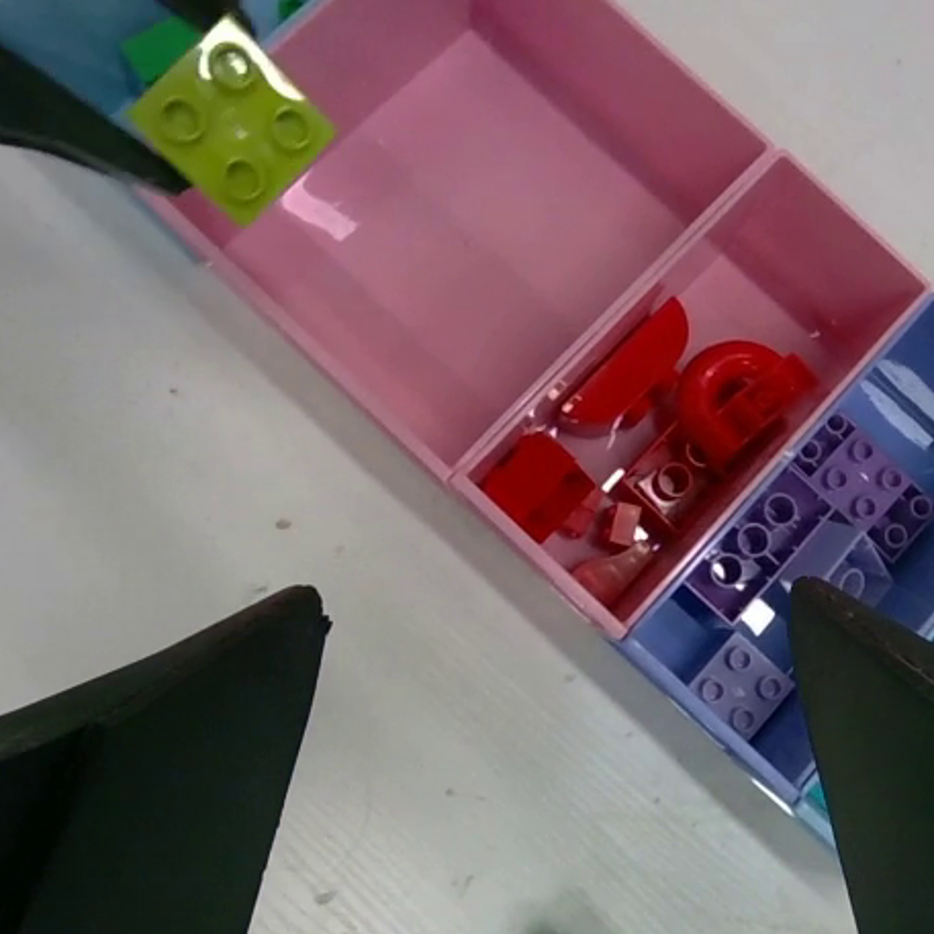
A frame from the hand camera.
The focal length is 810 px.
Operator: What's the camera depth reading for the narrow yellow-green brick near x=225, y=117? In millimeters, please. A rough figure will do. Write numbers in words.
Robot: One hundred seventy-five millimetres
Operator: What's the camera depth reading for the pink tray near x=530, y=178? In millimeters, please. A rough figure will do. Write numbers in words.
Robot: Three hundred forty-five millimetres
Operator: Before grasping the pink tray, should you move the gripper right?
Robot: Nope
